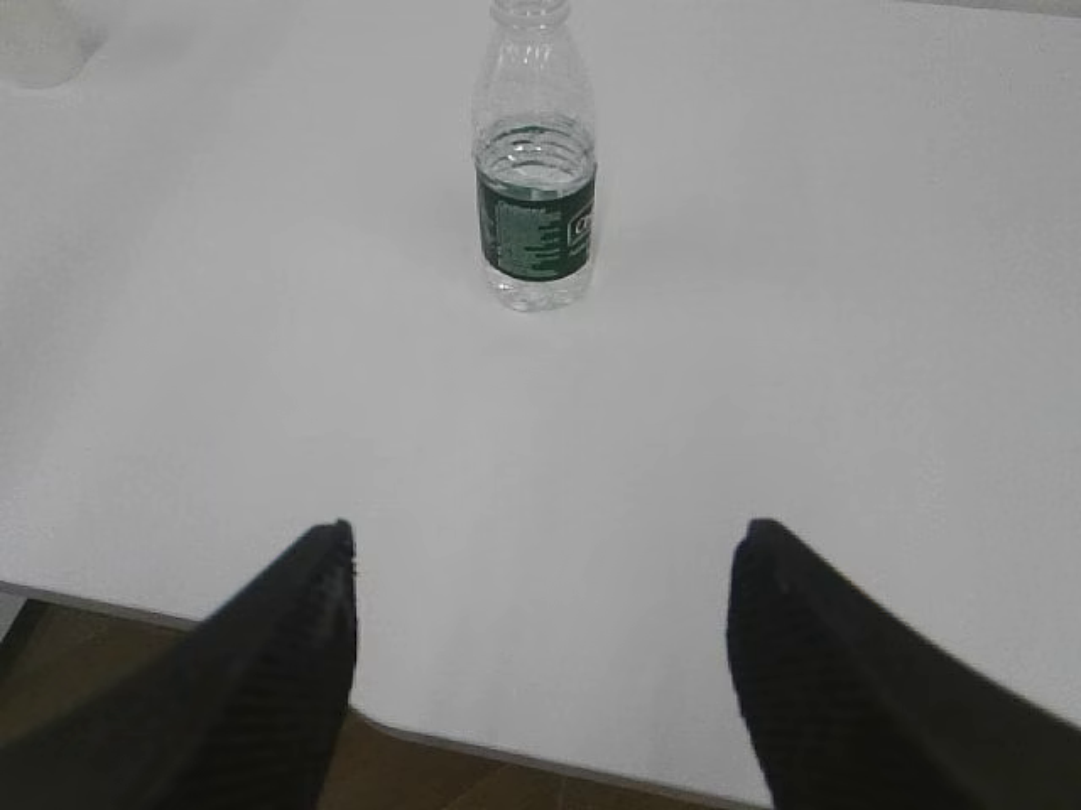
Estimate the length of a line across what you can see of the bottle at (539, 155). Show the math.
True size ~ 5.8 cm
Endpoints: (473, 155), (597, 155)
Size in pixels = 597 - 473 = 124 px
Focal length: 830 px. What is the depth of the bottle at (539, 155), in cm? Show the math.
Distance from the camera = focal length * true size / size in pixels = 830 * 5.8 / 124 = 38.8 cm
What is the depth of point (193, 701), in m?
0.074
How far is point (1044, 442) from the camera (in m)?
0.401
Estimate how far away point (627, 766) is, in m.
0.316
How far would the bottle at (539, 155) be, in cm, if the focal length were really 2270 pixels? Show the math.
Distance from the camera = focal length * true size / size in pixels = 2270 * 5.8 / 124 = 106.2 cm
